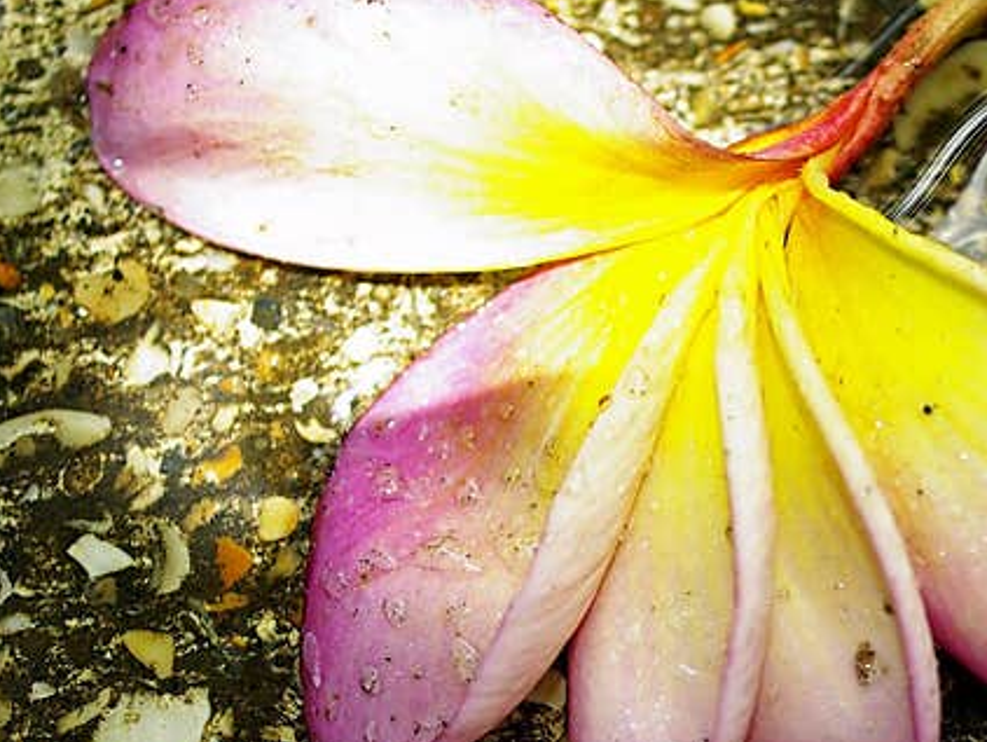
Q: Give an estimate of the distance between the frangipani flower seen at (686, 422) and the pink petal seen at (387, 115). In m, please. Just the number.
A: 0.025
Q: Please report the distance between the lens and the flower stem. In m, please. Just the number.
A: 0.171
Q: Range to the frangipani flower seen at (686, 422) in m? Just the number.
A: 0.154
